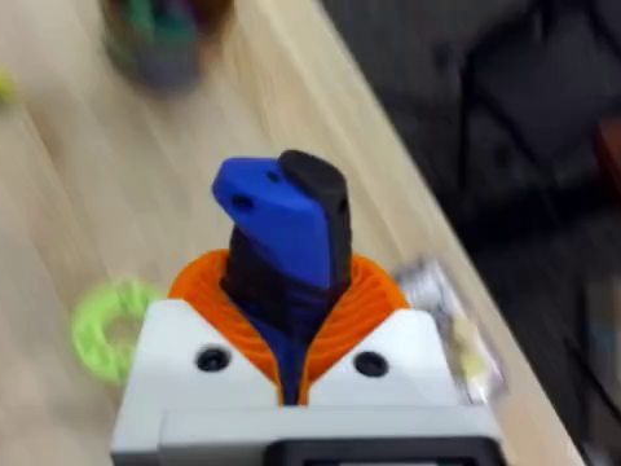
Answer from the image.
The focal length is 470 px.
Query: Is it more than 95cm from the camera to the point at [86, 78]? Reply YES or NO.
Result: NO.
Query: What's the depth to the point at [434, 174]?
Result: 178.6cm.
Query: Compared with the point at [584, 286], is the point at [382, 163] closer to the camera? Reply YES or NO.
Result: YES.
